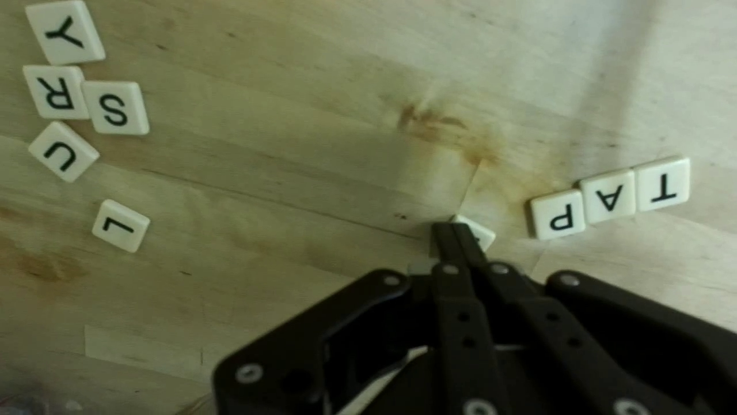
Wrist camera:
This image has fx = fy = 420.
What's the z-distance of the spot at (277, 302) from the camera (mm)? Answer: 198mm
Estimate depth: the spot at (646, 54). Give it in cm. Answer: 13.9cm
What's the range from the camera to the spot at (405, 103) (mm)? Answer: 150mm
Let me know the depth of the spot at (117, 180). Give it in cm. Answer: 16.9cm
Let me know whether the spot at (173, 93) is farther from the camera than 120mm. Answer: Yes
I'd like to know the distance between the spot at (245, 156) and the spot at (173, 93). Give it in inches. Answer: 1.3in
